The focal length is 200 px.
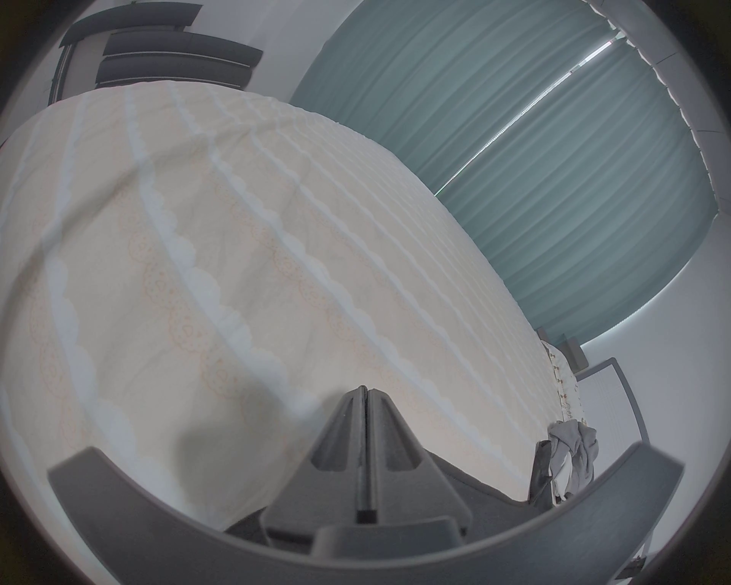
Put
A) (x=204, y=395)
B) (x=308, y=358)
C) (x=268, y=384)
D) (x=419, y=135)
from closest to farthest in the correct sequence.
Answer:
(x=204, y=395), (x=268, y=384), (x=308, y=358), (x=419, y=135)

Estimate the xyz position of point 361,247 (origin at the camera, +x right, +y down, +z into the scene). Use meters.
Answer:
(-0.004, -0.049, 0.210)

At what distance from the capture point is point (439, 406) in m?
0.16

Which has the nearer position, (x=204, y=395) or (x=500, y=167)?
(x=204, y=395)

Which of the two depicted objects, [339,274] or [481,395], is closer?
[339,274]

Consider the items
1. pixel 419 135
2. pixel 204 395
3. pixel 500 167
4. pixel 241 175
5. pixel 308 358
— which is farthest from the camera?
pixel 419 135

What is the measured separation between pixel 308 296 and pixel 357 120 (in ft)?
5.79

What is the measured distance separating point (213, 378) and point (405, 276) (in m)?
0.21

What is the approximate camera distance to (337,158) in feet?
1.10

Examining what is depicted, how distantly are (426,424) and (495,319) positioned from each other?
390mm

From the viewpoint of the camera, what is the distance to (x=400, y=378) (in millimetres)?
147

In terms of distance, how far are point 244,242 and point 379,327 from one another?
0.12 m

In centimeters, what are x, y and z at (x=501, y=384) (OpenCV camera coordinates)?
(22.4, 15.0, 26.6)

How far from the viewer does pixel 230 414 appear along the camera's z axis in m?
0.07

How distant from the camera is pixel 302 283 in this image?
138mm

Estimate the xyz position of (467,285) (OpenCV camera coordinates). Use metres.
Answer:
(0.221, -0.015, 0.396)

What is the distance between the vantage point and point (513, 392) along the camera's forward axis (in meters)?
0.29

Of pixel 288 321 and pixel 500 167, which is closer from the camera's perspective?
pixel 288 321

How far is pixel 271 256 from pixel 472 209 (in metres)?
1.44

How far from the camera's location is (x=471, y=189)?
3.731 ft

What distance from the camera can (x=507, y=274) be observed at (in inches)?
48.94

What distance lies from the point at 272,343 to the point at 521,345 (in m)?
0.69

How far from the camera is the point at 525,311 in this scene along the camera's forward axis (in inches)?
50.39
